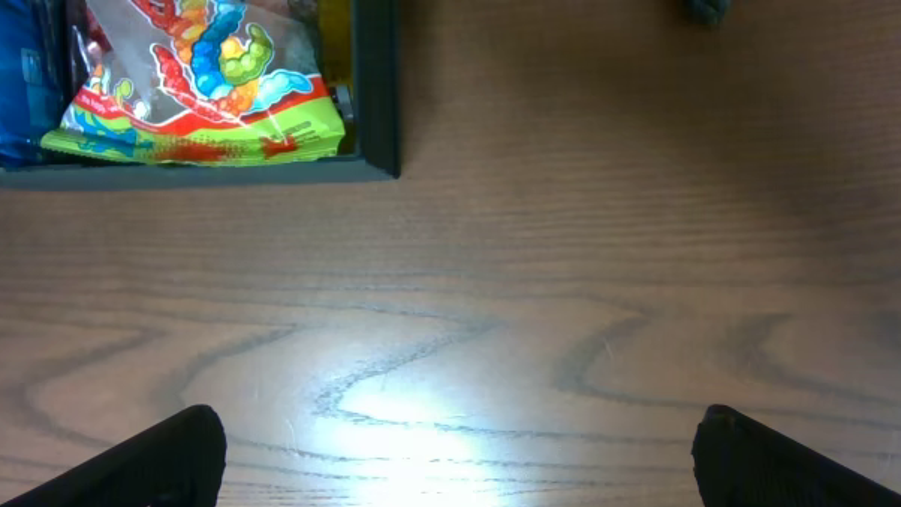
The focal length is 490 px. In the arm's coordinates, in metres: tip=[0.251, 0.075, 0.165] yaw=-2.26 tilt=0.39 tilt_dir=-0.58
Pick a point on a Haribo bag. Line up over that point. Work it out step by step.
Haribo bag: at (202, 94)
Going straight down, the gripper lands at: (471, 317)
Error right in the image ≈ -0.097 m
Error up in the image ≈ 0.095 m
Image right, in the arm's axes = (cos(yaw), sin(yaw)) = (cos(-2.26), sin(-2.26)) = (-0.636, -0.772)
Image up, in the arm's axes = (-sin(yaw), cos(yaw)) = (0.772, -0.636)
Move = error right × image right + error up × image up = -0.097 × (-0.636, -0.772) + 0.095 × (0.772, -0.636) = (0.135, 0.014) m
Target = tip + move = (0.251, 0.075) + (0.135, 0.014) = (0.386, 0.089) m
Length of the move = √(0.135² + 0.014²) = 0.136 m
Already lined up (within 0.02 m)? 0.136 ≥ 0.02, so no
